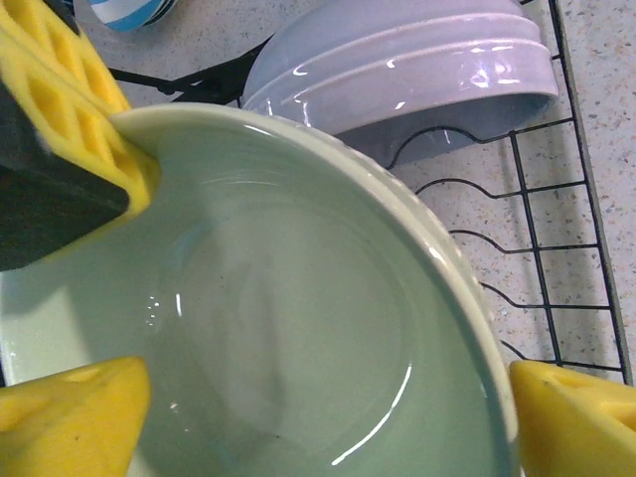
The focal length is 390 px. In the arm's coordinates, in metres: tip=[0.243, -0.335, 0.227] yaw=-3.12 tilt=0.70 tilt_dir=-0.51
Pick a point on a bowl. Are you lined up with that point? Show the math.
Bowl: at (460, 65)
Spot straight below the gripper: (404, 325)
Gap right in the image: about 0.009 m
Gap up in the image: about 0.086 m
Image right, in the arm's axes = (cos(yaw), sin(yaw)) = (cos(-3.12), sin(-3.12)) = (-1.000, -0.022)
Image up, in the arm's axes = (-sin(yaw), cos(yaw)) = (0.022, -1.000)
Move = gap right * image right + gap up * image up = 0.009 * (-1.000, -0.022) + 0.086 * (0.022, -1.000) = (-0.007, -0.086) m
New position = tip + move = (0.243, -0.335) + (-0.007, -0.086) = (0.236, -0.421) m
Length of the move = sqrt((-0.007)^2 + (-0.086)^2) = 0.086 m
Lined up (within 0.02 m)? 0.086 >= 0.02, so no
